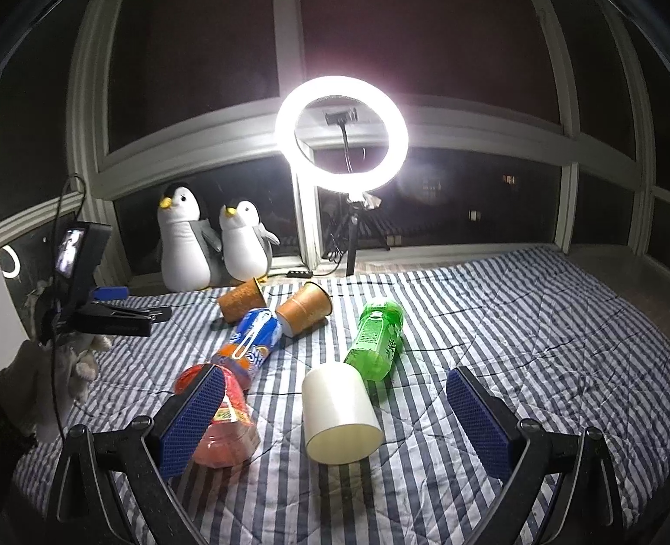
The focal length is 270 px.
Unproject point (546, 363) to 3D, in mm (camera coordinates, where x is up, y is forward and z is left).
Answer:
(-131, 292, -322)

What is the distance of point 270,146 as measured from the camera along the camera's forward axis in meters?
0.59

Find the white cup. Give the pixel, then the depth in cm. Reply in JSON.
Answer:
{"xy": [339, 411], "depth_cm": 21.3}

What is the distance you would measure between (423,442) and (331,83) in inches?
21.39

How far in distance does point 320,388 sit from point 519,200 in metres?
0.84

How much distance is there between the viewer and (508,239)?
751mm

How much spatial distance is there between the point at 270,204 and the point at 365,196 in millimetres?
261

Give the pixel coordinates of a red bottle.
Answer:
[223, 416]

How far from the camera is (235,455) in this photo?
21.2 centimetres

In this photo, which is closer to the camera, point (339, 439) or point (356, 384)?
point (339, 439)

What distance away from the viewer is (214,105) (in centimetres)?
55.1

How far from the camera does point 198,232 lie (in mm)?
606

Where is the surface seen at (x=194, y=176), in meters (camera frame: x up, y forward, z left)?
(0.273, 0.640, 0.389)

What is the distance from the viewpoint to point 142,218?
0.69 metres

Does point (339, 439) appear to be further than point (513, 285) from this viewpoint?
No

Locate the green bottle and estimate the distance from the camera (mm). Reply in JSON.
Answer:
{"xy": [376, 335], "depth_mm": 330}

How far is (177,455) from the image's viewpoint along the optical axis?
62 millimetres

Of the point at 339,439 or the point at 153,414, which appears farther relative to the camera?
the point at 153,414

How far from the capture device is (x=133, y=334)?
0.664 ft

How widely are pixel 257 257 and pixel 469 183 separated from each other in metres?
0.62

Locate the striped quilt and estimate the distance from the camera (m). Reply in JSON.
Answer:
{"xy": [527, 335], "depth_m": 0.356}
